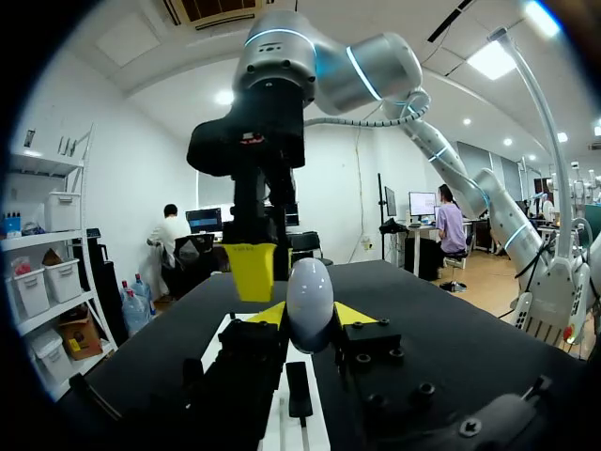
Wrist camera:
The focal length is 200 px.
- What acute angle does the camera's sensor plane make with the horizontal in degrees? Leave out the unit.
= 88
